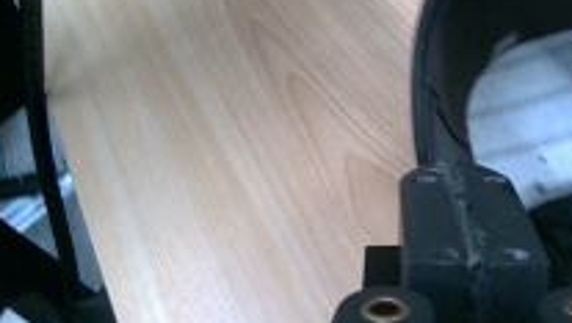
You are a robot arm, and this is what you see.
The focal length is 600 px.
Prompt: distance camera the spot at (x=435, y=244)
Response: The spot at (x=435, y=244) sits about 0.080 metres away.

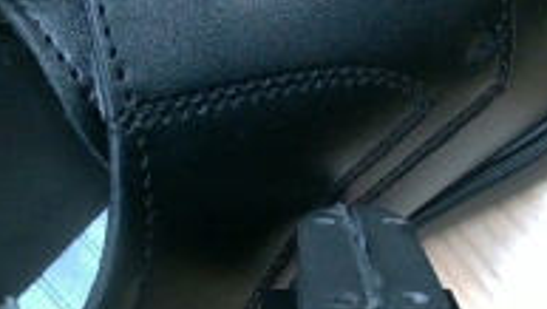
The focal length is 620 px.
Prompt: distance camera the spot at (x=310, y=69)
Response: The spot at (x=310, y=69) sits about 0.093 metres away.

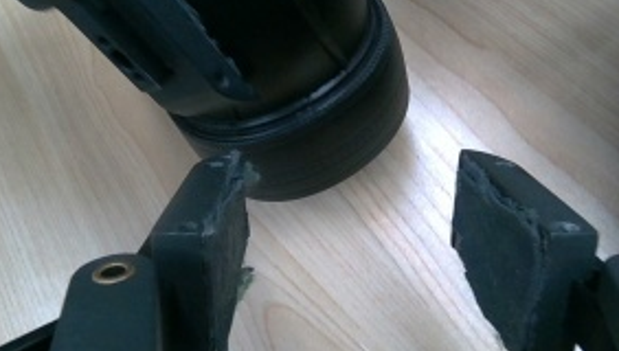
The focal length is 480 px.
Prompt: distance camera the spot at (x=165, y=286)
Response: The spot at (x=165, y=286) sits about 0.062 metres away.

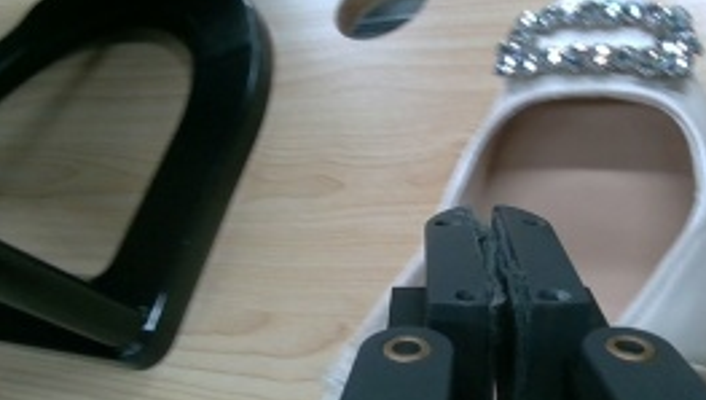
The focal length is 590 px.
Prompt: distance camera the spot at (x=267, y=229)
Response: The spot at (x=267, y=229) sits about 0.245 metres away.

